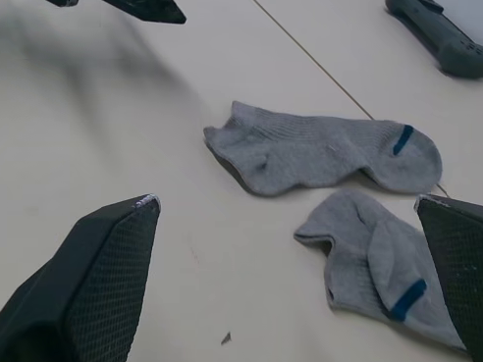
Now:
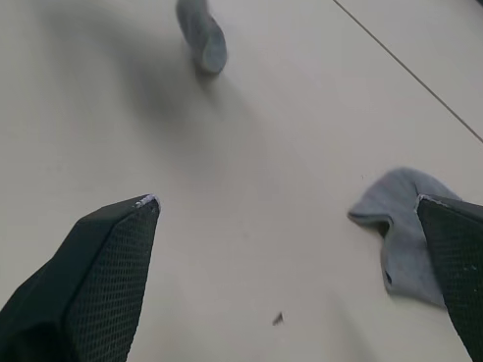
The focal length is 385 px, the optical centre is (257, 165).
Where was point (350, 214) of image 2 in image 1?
[296, 235]
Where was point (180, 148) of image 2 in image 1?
[131, 173]
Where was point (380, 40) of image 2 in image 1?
[325, 69]
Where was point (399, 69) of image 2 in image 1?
[342, 97]
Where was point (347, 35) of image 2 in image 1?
[294, 64]
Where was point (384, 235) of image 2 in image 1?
[327, 254]
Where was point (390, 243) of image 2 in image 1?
[332, 262]
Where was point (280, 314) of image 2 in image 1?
[228, 334]
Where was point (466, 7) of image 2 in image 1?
[404, 40]
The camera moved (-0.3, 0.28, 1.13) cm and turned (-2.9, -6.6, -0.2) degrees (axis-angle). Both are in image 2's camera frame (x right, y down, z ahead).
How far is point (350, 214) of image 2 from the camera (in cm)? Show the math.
In image 1: (296, 235)
Lens distortion: small
With the camera's turn undone = (296, 235) rotated by (2.9, 6.6, 0.2) degrees = (341, 216)
Shift in x = 341 − 350 = -9 px, too small to triangulate
Depth ≈ 22.2 cm
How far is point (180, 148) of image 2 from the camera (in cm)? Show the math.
In image 1: (131, 173)
Lens distortion: small
With the camera's turn undone = (131, 173) rotated by (2.9, 6.6, 0.2) degrees = (179, 153)
Shift in y = 153 − 148 = 5 px, too small to triangulate
Depth ≈ 22.9 cm
